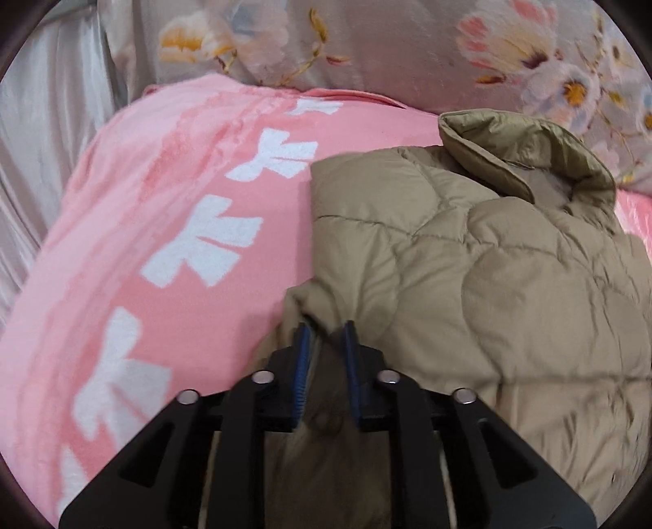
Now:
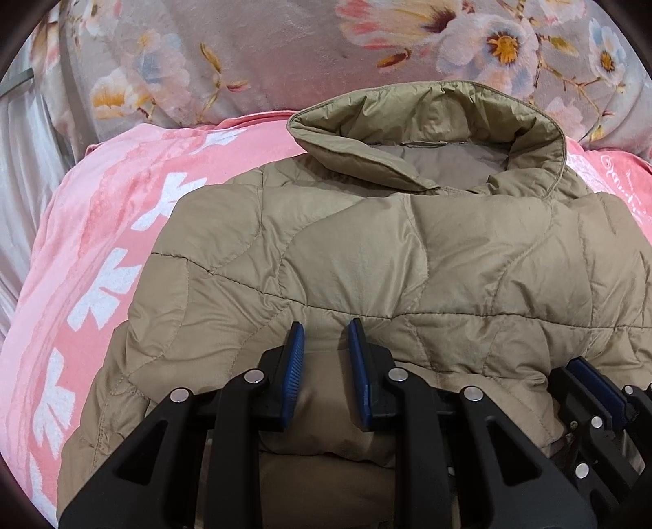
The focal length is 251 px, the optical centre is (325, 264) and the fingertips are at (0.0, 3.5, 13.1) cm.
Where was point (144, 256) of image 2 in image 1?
[260, 208]
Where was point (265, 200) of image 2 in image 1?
[435, 179]
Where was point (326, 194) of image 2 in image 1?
[478, 185]
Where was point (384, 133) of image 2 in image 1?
[496, 149]
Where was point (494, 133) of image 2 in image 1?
[568, 171]
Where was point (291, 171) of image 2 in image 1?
[428, 160]
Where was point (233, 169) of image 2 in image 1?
[348, 141]
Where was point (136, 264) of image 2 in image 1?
[252, 216]
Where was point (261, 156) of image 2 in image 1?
[377, 135]
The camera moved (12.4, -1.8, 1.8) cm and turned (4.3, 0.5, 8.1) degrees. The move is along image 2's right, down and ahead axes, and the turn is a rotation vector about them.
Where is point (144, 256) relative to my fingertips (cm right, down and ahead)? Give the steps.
Match in image 1: (260, 208)
Lens distortion: too large to triangulate
Depth by eye ≈ 21.5 cm
Right of the camera ≈ -19.2 cm
Down from the camera ≈ -0.8 cm
Offset = (right, down, depth) - fingertips = (-19.2, -0.8, 21.5) - (0.0, 3.5, 13.1) = (-19.2, -4.3, 8.4) cm
Would closing now pinch that exact spot? no
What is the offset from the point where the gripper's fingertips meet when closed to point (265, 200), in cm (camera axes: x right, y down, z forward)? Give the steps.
Match in image 1: (435, 179)
Lens distortion: too large to triangulate
Depth by eye ≈ 16.8 cm
Right of the camera ≈ -4.2 cm
Down from the camera ≈ -4.4 cm
Offset = (right, down, depth) - fingertips = (-4.2, -4.4, 16.8) - (0.0, 3.5, 13.1) = (-4.2, -7.9, 3.7) cm
Would closing now pinch that exact spot? no
